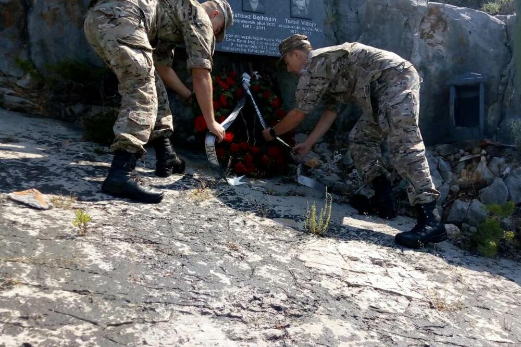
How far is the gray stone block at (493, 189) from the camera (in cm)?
416.0
